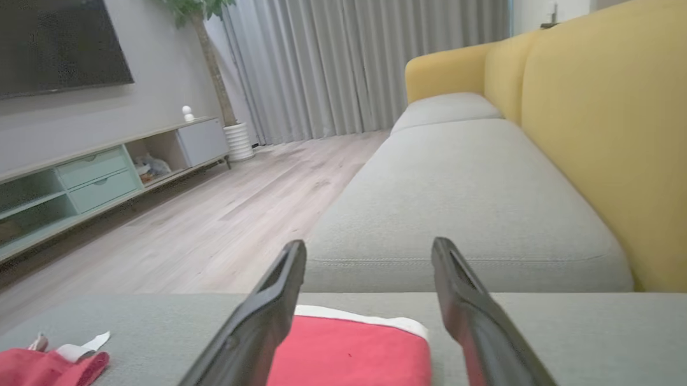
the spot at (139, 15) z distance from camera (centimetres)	274
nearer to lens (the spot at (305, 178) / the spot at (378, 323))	spot at (378, 323)
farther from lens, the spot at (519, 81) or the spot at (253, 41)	spot at (253, 41)
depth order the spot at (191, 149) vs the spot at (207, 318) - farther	spot at (191, 149)
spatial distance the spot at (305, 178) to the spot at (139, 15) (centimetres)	197
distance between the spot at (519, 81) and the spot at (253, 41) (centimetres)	314
